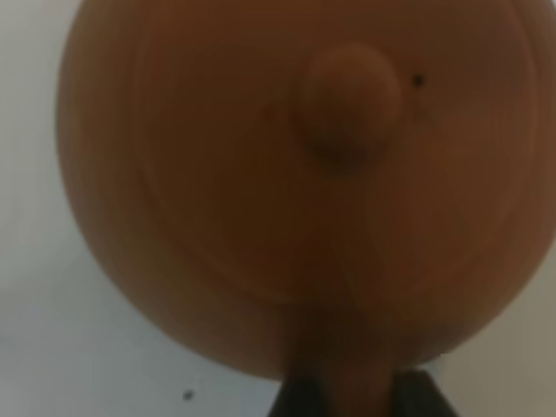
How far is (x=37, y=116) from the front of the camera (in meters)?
0.179

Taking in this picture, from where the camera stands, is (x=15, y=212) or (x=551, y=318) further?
(x=551, y=318)

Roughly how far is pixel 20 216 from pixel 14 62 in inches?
1.41

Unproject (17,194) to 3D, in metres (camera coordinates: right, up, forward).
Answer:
(-0.060, 0.003, 0.182)

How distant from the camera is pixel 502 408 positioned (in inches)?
10.70

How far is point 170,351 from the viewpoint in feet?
0.697

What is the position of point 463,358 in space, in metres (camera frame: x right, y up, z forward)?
(0.063, -0.051, 0.255)

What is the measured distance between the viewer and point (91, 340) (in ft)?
0.661

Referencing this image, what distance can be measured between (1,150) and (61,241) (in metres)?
0.026

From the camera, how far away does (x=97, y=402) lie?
8.19 inches

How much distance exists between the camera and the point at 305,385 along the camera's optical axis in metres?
0.110

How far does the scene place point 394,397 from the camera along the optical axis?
0.105 metres

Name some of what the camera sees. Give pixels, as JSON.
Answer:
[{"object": "lid knob", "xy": [350, 103]}, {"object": "loop handle", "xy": [346, 345]}]

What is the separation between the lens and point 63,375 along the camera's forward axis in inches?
7.93

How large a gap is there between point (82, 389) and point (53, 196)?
0.178ft

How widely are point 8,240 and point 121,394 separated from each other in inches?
2.14

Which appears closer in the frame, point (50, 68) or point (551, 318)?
point (50, 68)
